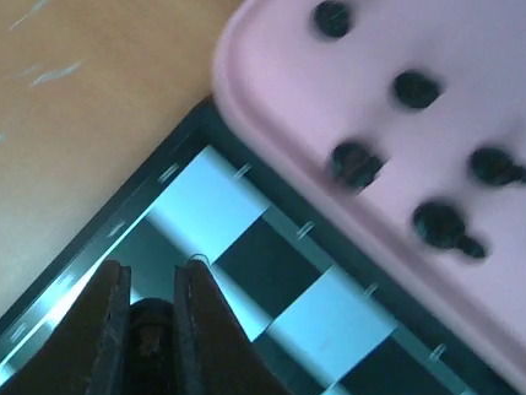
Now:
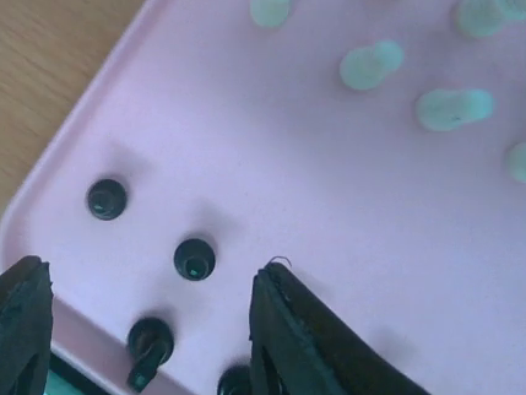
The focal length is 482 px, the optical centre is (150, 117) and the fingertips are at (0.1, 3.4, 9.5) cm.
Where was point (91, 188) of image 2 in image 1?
[315, 9]
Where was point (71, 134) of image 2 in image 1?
out of view
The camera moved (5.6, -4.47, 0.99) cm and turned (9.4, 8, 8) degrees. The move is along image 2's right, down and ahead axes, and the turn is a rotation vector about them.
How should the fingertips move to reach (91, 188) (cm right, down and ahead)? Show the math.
Match in image 1: (315, 9)
Lens distortion: small
Without the rotation = (315, 9) rotated by (-9.4, -8, -8) degrees = (230, 76)
Parallax in x = 230 - 91 = 139 px
Pixels from centre = 230 - 150 = 80 px
Depth = (focal length × move right - pixels from centre × move ahead) / parallax = (482 × 5.6 - 80 × 0.99) / 139 = (2699.2 - 79.2) / 139 = 2620 / 139 = 18.8 cm
Right of the camera = (x - centre x) × depth / focal length = (91 - 150) × 18.8 / 482 = -2.3 cm
Down from the camera = (y - centre y) × depth / focal length = (188 - 117) × 18.8 / 482 = 2.8 cm
From the fingertips = (right, down, depth) - fingertips = (-2.3, 2.8, 18.8) - (0.1, 3.4, 9.5) = (-2.4, -0.6, 9.3) cm
Would closing now pinch that exact spot? no
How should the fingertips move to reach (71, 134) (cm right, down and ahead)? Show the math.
Match in image 1: out of view, so can't triangulate
Depth ≈ 18.4 cm
Right of the camera = (x - centre x) × depth / focal length = (71 - 150) × 18.4 / 482 = -3.0 cm
Down from the camera = (y - centre y) × depth / focal length = (134 - 117) × 18.4 / 482 = 0.6 cm
From the fingertips = (right, down, depth) - fingertips = (-3.0, 0.6, 18.4) - (0.1, 3.4, 9.5) = (-3.1, -2.8, 8.9) cm
Would closing now pinch that exact spot? no
